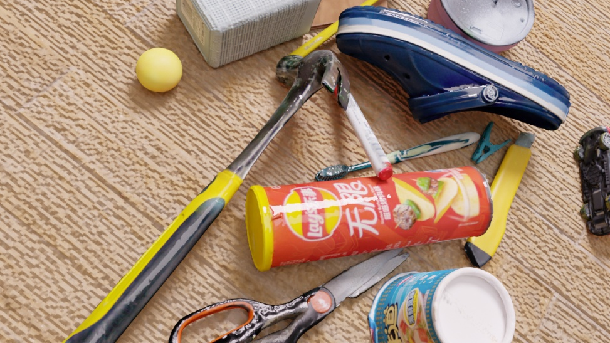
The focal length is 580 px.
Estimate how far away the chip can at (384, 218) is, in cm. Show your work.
Opposite edges: (245, 228), (493, 206)
Actual size across the line of sight ≈ 22.3 cm
Apparent size = √((493 − 245)² + (228 − 206)²) = 249 px
Distance from the camera = focal length × actual size ÷ apparent size = 580 × 22.3 ÷ 249 = 51.9 cm
